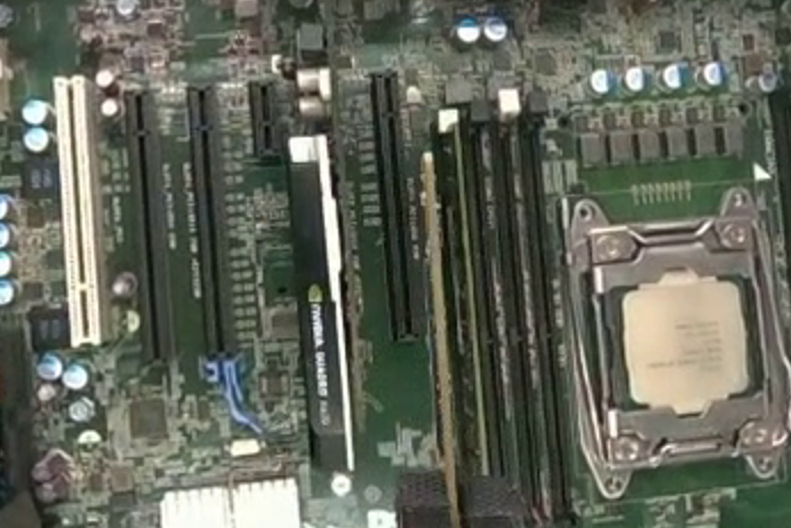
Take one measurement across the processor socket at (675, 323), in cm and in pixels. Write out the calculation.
Physical span ≈ 8.3 cm
Endpoints: (662, 223), (694, 461)
Apparent span = sqrt((694 - 662)^2 + (461 - 223)^2) = 240 px
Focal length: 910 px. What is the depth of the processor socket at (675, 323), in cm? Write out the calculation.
Depth = focal length * physical span / apparent span = 910 * 8.3 / 240 = 31.5 cm
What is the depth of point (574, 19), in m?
0.321
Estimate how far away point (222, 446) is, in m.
0.299
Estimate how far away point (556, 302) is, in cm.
31.3
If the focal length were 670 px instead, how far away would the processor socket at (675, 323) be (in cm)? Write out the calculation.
Depth = focal length * physical span / apparent span = 670 * 8.3 / 240 = 23.2 cm
